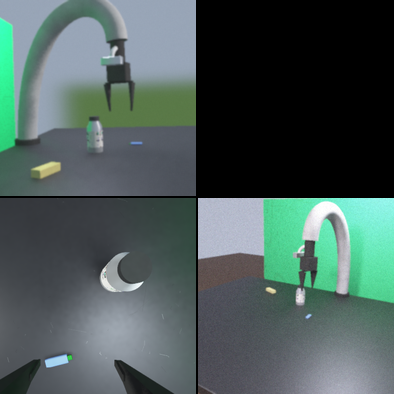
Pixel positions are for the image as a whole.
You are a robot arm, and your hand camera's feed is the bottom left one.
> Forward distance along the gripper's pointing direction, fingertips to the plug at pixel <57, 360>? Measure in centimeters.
~10.7 cm
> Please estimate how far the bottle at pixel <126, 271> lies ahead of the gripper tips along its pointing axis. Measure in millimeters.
~8 mm
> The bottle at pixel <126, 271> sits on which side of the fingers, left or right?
Right
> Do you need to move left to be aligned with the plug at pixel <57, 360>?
Yes
